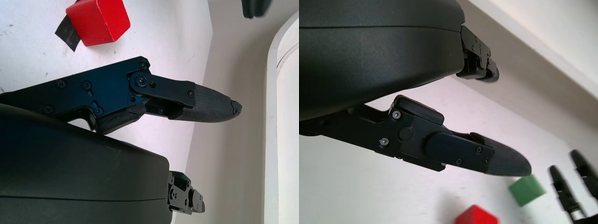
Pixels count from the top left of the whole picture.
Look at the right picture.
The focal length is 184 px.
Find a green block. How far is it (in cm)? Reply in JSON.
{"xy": [526, 190], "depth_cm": 34.4}
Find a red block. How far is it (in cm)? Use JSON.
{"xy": [477, 216], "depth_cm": 22.9}
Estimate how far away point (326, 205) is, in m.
0.198
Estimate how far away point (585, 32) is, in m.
0.490
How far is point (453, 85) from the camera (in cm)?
50.4
